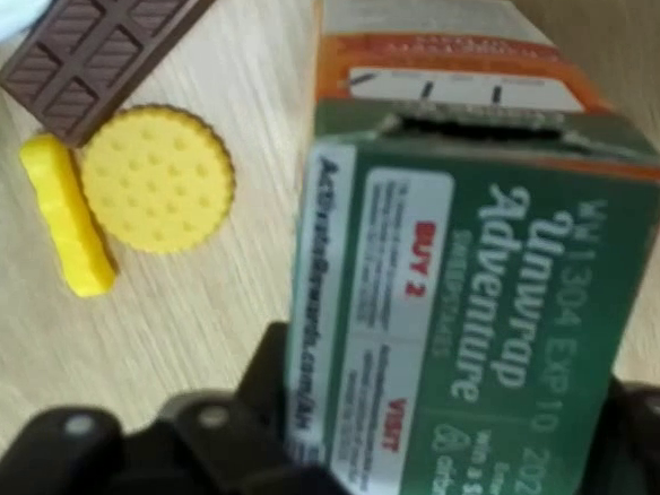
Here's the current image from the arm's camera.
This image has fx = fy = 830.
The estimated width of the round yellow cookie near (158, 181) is 4.7 centimetres.
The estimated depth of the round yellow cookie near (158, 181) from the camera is 25.3 centimetres.
